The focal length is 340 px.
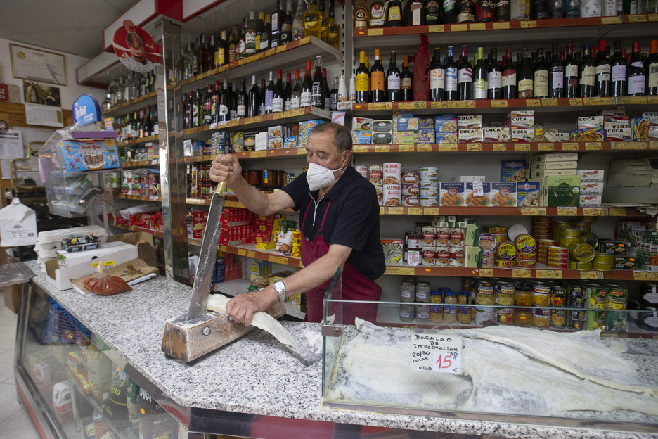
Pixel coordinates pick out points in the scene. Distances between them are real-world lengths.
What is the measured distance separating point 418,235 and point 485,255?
1.66 ft

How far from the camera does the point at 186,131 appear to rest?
3.88 m

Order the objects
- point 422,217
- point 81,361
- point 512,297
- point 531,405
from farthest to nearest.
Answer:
point 422,217 > point 512,297 > point 81,361 > point 531,405

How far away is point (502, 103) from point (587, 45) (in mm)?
714

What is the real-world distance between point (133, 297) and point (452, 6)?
2910 millimetres

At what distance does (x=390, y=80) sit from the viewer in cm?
263

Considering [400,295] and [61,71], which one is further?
[61,71]

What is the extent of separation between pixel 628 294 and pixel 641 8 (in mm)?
2147

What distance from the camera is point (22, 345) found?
8.28ft

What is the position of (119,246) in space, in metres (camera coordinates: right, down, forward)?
(-1.34, 0.17, 2.18)

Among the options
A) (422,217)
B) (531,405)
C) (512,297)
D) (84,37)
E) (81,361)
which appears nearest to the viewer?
(531,405)

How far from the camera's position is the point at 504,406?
2.52 feet

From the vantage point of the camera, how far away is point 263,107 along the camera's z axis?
10.6 feet

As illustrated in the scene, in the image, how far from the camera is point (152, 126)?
4.76 metres

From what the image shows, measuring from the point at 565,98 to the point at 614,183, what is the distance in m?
0.82

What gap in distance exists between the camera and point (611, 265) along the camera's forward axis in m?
2.43

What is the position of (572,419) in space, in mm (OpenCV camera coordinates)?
(520, 427, 730)

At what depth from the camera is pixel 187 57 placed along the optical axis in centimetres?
397

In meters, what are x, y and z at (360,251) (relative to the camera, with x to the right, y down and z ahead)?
(0.16, 0.16, 1.70)

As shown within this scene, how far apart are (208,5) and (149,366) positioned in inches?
122

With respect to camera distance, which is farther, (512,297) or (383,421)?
(512,297)

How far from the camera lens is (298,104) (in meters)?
2.92

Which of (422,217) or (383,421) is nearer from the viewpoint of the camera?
(383,421)
